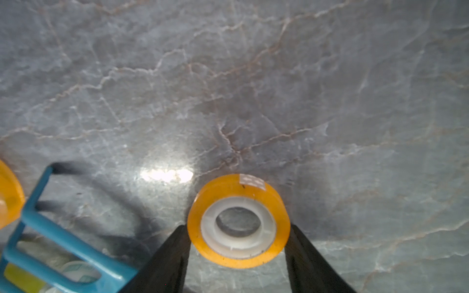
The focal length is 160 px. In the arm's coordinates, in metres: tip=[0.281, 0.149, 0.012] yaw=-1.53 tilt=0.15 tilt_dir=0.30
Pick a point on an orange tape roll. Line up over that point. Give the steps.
Orange tape roll: pixel (238, 184)
Where the gripper would land: (236, 236)
Error right in the image: about 0.000 m
Error up in the image: about 0.035 m
Image right, in the arm's axes = (cos(yaw), sin(yaw)) = (cos(-1.53), sin(-1.53)) = (0.041, -0.999)
Image up, in the arm's axes = (-sin(yaw), cos(yaw)) = (0.999, 0.041)
Move = error right * image right + error up * image up = 0.000 * (0.041, -0.999) + 0.035 * (0.999, 0.041) = (0.035, 0.001) m
New position = tip + move = (0.281, 0.149) + (0.035, 0.001) = (0.316, 0.150) m
Length of the move = sqrt(0.035^2 + 0.001^2) = 0.035 m
Lined up before moving (within 0.02 m)? 0.035 >= 0.02, so no
